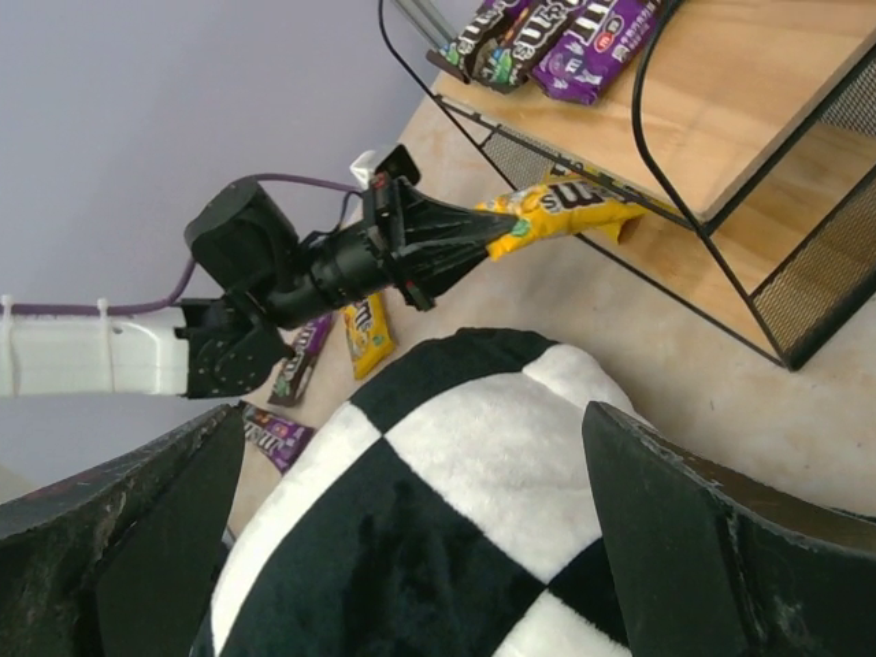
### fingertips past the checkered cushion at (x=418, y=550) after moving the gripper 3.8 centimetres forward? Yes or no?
Yes

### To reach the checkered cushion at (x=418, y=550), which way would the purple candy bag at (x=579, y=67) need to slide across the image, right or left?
Left

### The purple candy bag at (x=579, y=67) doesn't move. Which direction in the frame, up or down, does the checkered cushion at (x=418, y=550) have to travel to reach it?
Up

